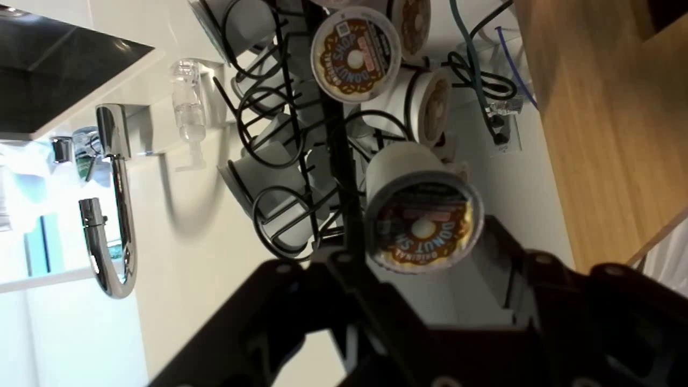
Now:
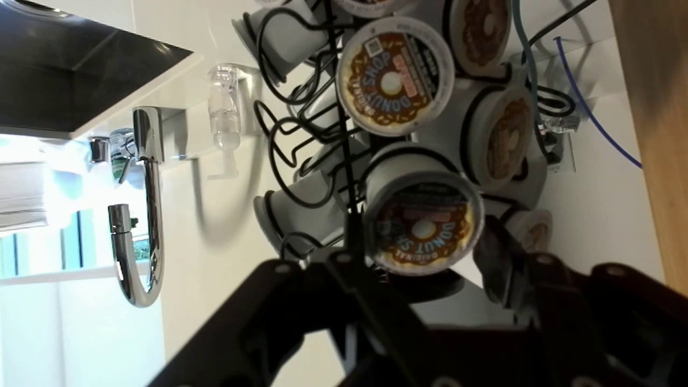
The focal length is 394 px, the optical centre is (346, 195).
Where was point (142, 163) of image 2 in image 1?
[108, 160]
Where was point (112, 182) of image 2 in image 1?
[78, 181]
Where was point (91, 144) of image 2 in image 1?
[53, 144]
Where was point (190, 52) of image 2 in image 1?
[151, 49]
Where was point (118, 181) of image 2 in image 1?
[84, 180]
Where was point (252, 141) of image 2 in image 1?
[218, 133]
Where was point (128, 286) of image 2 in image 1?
[104, 278]
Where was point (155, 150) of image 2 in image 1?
[121, 147]
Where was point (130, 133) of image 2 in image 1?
[94, 131]
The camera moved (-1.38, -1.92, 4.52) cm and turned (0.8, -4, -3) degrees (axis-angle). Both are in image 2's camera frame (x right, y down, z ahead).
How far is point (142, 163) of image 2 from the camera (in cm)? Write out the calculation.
Match in image 1: (108, 160)
Lens distortion: small
With the camera's turn undone = (108, 160) rotated by (-0.8, 4, 3) degrees = (146, 156)
Parallax in y = 156 − 163 = -7 px, too small to triangulate
Depth ≈ 80.1 cm
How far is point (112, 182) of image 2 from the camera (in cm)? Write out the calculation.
Match in image 1: (78, 181)
Lens distortion: small
With the camera's turn undone = (78, 181) rotated by (-0.8, 4, 3) degrees = (117, 174)
Parallax in y = 174 − 182 = -8 px, too small to triangulate
Depth ≈ 92.6 cm
